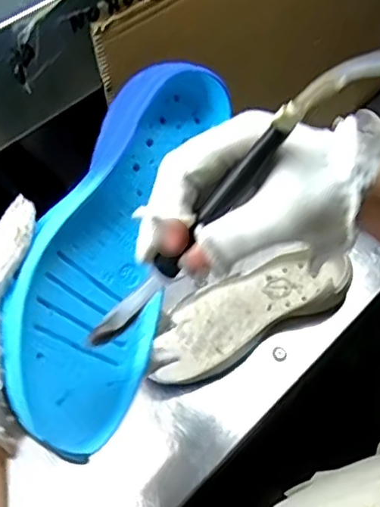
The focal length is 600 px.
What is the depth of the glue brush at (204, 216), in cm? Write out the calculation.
Opposite edges: (295, 109), (96, 345)
Actual size across the line of sight ≈ 15.6 cm
Size in the image = √((295 - 96)² + (345 - 109)²) = 309 px
Distance = focal length × actual size / size in the image = 600 × 15.6 / 309 = 30.3 cm
